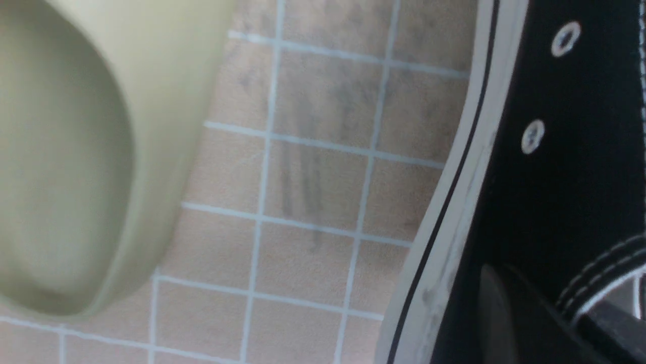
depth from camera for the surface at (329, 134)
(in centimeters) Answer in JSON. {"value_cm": 21.9}
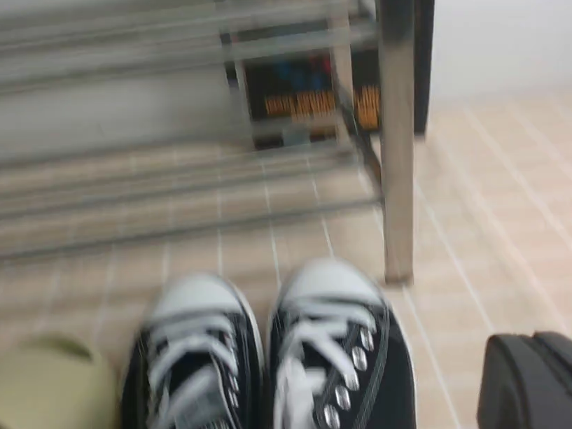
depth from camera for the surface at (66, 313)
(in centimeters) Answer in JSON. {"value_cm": 46.3}
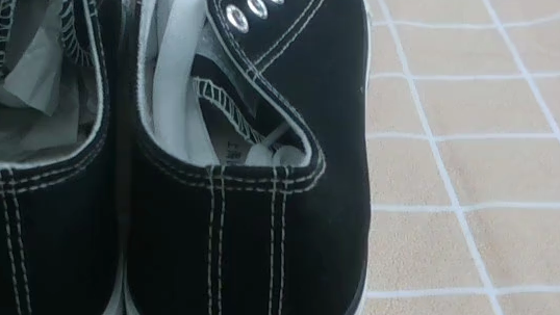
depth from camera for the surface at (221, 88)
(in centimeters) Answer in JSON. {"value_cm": 23.7}
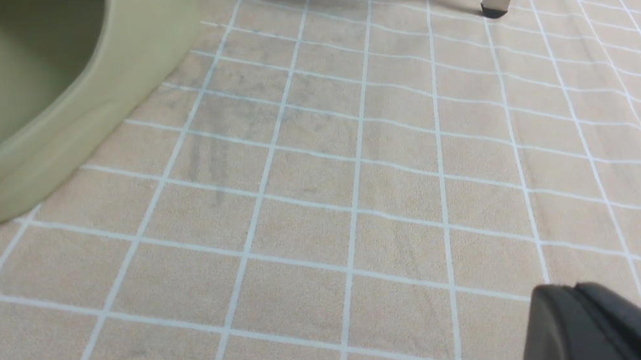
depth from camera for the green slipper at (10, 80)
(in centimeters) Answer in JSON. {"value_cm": 31.3}
